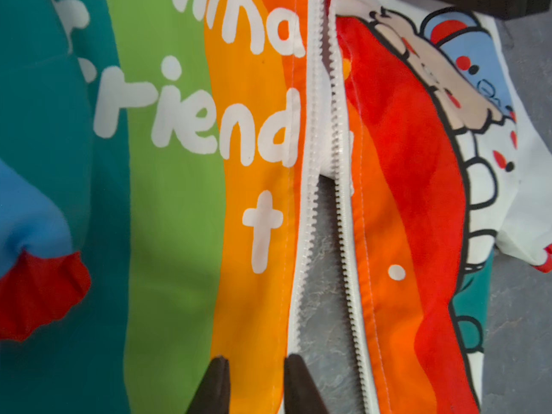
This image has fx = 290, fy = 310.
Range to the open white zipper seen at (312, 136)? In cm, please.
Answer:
Approximately 14 cm.
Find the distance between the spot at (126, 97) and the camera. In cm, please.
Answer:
Approximately 9 cm.
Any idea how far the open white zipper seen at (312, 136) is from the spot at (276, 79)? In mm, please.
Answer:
Approximately 29 mm.
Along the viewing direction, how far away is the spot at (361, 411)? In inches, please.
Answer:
Approximately 7 in.
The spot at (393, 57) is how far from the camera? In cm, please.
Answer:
Approximately 15 cm.
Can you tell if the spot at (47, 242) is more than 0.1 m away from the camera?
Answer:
No.
